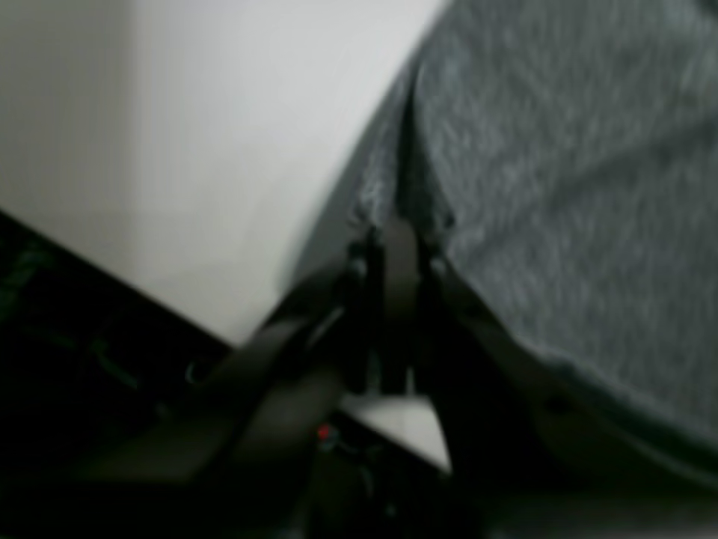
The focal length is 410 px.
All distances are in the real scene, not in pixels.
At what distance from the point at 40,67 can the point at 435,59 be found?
0.137 m

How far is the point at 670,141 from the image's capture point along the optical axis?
5.93 inches

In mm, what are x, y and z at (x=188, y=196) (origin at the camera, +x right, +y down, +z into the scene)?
(-58, -25, 144)

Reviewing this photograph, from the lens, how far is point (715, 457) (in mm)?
142

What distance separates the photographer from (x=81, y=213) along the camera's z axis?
0.145m

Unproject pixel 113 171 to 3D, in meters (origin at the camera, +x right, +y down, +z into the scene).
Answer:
(-0.084, -0.033, 0.144)

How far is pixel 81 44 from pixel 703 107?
0.759ft

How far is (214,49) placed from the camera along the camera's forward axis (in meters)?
0.144

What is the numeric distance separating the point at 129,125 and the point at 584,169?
16.4 cm

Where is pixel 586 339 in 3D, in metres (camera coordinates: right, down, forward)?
(0.085, 0.026, 0.147)

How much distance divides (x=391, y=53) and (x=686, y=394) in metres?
0.169

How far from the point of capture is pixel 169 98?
14.3 centimetres

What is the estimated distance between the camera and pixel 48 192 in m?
0.144

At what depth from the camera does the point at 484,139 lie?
148 millimetres

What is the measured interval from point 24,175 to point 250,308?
0.289ft

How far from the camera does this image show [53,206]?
0.474 feet

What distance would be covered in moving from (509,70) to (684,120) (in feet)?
0.239

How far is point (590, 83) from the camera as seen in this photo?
0.495 ft
